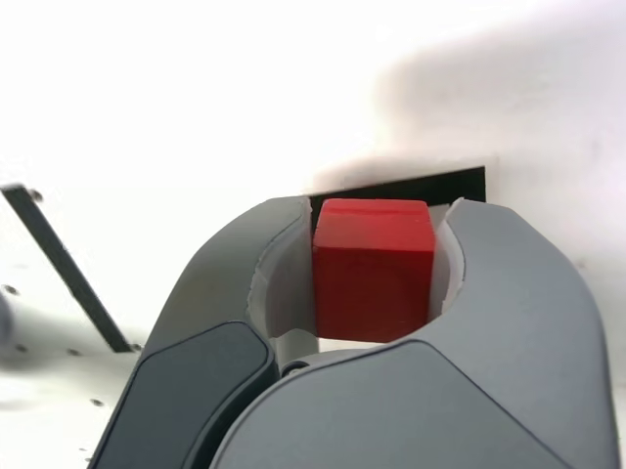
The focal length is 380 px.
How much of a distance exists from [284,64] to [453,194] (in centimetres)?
10.7

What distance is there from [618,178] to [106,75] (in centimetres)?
26.0

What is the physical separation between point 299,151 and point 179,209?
0.084 m

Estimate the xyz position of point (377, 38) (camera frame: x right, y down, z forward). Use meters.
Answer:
(0.030, -0.087, 0.168)

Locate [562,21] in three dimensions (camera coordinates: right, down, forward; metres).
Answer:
(0.103, -0.087, 0.154)

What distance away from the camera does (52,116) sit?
21.1 centimetres

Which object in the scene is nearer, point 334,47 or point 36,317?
point 334,47

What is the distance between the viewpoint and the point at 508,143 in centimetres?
18.2

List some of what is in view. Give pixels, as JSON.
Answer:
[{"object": "red cube", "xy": [374, 268]}]

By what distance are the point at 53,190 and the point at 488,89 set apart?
25.3cm

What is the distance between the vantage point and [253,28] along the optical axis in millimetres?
173

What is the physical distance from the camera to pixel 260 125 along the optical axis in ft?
0.643

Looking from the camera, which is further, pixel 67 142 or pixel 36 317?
pixel 36 317

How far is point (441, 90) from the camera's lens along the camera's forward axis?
0.573ft

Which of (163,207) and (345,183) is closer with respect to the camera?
(345,183)

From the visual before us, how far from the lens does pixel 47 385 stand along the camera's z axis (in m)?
0.352

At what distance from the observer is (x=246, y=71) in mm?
183

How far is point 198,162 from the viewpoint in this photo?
0.695 feet
